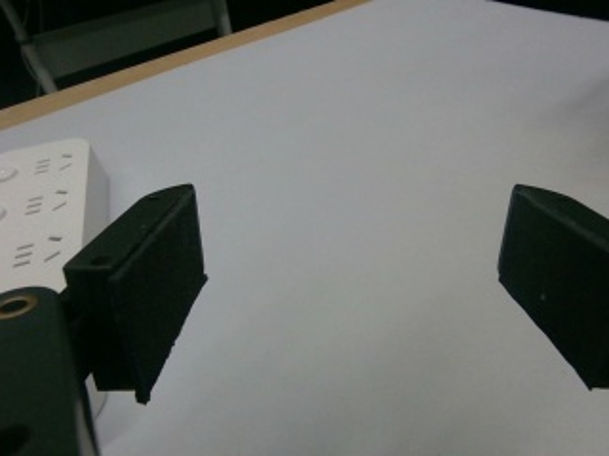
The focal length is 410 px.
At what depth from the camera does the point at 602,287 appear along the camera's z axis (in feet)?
0.24

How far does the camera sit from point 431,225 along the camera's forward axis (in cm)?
25.5

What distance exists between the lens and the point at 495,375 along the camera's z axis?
18.0cm

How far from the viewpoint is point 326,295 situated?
22.2cm

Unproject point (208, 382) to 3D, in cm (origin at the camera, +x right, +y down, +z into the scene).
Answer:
(-4.4, 7.1, 19.1)

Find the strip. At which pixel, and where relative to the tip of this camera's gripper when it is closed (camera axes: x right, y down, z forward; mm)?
(10, 228), offset (-171, 5, 126)

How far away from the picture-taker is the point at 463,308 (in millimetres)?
208

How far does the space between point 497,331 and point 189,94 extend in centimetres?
35.6

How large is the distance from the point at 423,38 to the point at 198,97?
0.912ft

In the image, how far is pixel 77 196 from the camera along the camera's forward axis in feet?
0.82

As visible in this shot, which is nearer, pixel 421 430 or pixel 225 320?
pixel 421 430

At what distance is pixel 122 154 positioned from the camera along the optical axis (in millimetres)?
342

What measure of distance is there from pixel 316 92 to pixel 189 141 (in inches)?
5.29

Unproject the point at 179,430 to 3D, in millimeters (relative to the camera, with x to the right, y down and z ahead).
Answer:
(-52, 86, 176)

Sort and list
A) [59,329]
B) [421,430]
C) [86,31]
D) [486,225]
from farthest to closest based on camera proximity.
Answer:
[86,31] > [486,225] > [421,430] > [59,329]

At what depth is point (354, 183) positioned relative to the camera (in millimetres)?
293

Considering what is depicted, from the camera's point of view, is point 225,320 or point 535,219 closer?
point 535,219

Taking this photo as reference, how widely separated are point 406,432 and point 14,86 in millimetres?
1962
